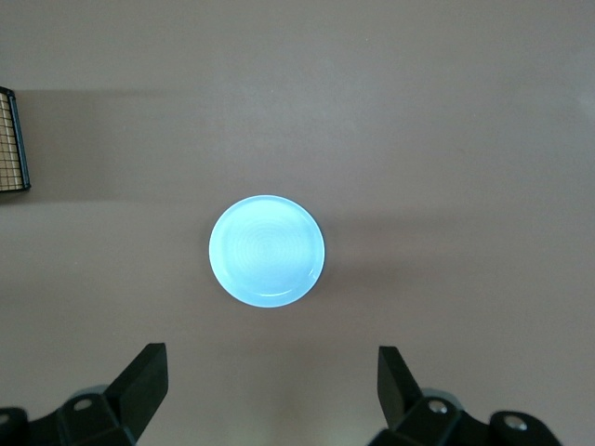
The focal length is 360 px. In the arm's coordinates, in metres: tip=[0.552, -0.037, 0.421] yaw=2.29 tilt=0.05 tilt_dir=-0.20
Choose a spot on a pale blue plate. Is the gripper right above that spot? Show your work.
Pale blue plate: pixel (267, 243)
Where the gripper would land: (300, 223)
Gap right in the image ≈ -0.054 m
Gap up in the image ≈ -0.033 m
Image right, in the arm's axes = (cos(yaw), sin(yaw)) = (cos(2.29), sin(2.29)) = (-0.659, 0.752)
Image up, in the arm's axes = (-sin(yaw), cos(yaw)) = (-0.752, -0.659)
Move = gap right · image right + gap up · image up = -0.054 · (-0.659, 0.752) + (-0.033) · (-0.752, -0.659) = (0.060, -0.019) m
Goal = tip + move = (0.552, -0.037) + (0.060, -0.019) = (0.612, -0.056) m
Length of the move = √(0.060² + (-0.019)²) = 0.063 m
Lined up (within 0.02 m)? 0.063 ≥ 0.02, so no
